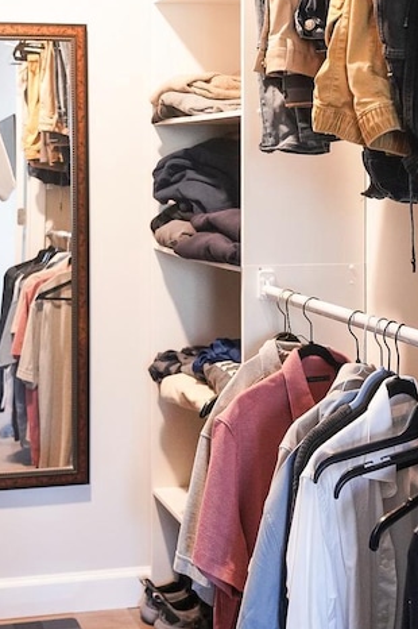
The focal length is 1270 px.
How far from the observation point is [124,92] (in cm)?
401

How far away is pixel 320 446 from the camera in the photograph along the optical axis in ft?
7.19

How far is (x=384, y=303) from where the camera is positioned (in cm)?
303

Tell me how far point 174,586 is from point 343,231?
1.42 meters

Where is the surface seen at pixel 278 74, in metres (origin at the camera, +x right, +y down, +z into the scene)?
(0.14, -0.47, 2.51)

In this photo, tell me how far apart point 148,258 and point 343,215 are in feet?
3.52

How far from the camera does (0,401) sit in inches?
158

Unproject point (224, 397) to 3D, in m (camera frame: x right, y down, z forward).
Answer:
(0.03, 0.18, 2.79)

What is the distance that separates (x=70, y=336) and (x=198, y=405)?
71 centimetres

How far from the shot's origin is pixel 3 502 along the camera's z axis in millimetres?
3993

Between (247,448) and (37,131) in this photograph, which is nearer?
(247,448)

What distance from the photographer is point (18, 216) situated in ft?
13.1

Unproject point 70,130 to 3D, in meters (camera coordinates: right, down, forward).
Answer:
(-0.43, -0.57, 3.98)

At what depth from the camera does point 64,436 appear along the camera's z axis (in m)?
4.04

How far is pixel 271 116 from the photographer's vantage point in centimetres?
265

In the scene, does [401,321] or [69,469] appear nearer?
[401,321]

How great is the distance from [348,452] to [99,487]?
2.11 m

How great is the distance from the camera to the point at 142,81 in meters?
4.02

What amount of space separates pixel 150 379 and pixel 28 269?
20.7 inches

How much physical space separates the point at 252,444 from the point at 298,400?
131 mm
